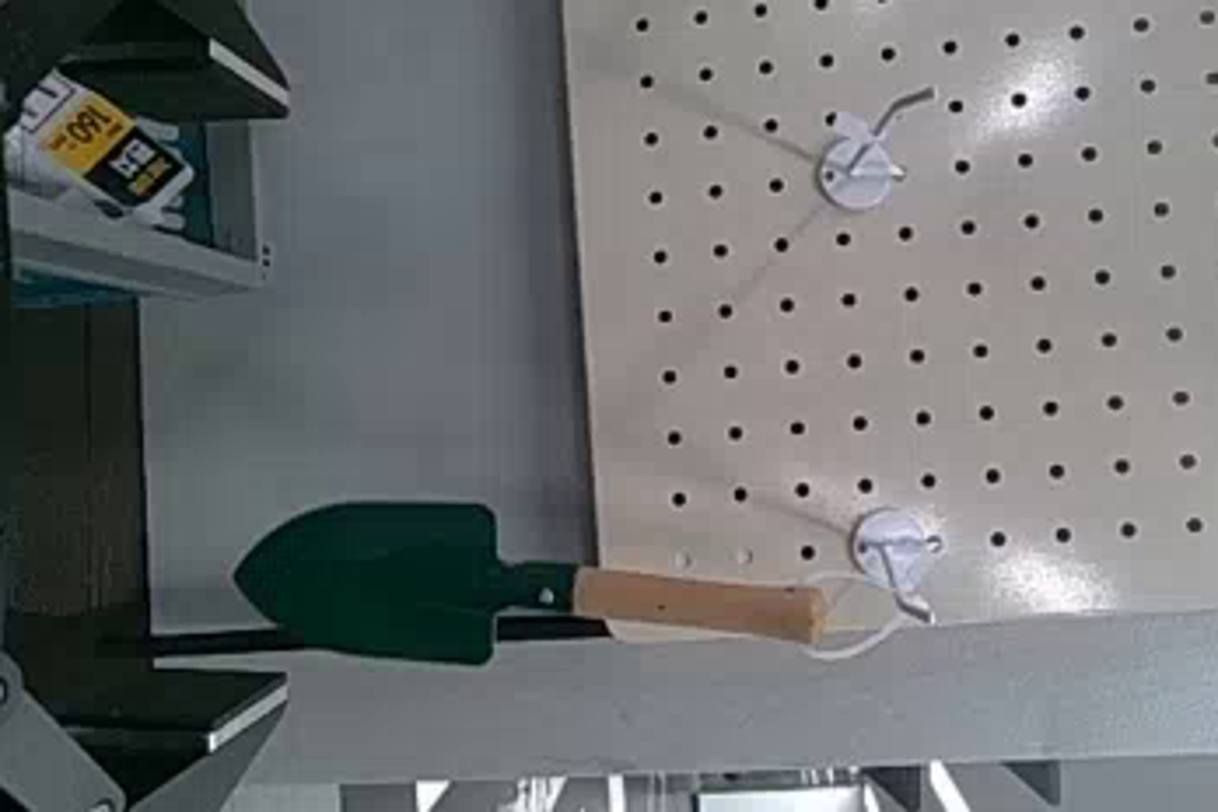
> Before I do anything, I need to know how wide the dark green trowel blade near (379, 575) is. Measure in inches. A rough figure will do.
2 in
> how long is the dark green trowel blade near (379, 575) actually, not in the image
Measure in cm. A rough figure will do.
10 cm
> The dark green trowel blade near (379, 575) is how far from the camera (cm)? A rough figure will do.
27 cm
